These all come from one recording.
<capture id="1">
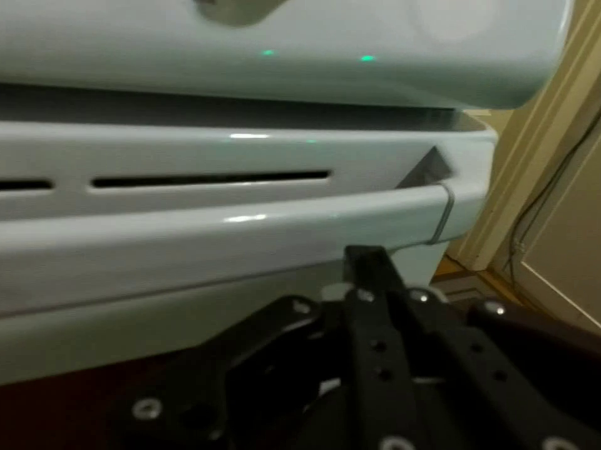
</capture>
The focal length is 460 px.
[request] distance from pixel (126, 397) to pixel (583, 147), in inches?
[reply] Estimated: 59.2 inches.
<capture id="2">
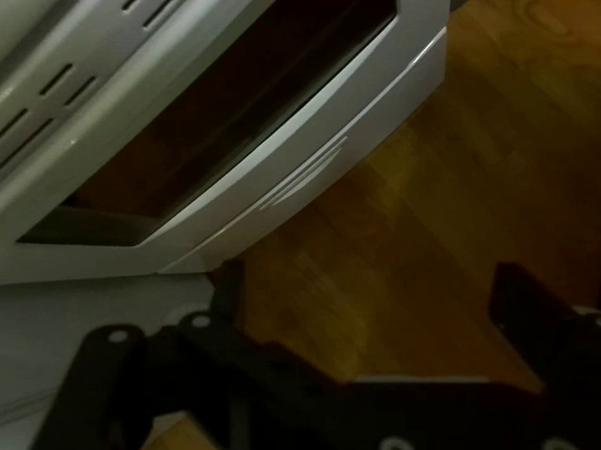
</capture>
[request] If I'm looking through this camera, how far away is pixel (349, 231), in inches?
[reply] It's about 40.1 inches away.
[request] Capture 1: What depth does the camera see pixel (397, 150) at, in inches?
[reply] That's 8.2 inches.
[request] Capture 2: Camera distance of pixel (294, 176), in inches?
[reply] It's roughly 27.6 inches from the lens.
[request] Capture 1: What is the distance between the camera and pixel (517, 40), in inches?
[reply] Depth: 8.5 inches.
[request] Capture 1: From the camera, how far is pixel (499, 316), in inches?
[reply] It's roughly 4.6 inches from the lens.
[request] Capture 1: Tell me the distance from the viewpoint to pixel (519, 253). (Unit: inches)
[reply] Roughly 60.3 inches.
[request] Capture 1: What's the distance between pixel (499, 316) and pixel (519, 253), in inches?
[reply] I'd say 61.5 inches.
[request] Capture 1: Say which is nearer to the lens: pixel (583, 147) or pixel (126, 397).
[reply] Pixel (126, 397) is nearer the lens.
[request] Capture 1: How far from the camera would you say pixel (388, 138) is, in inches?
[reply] It's about 8.0 inches away.
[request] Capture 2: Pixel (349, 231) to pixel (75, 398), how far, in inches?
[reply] About 37.2 inches.
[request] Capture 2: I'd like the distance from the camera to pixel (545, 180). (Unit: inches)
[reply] The camera is 36.4 inches from pixel (545, 180).
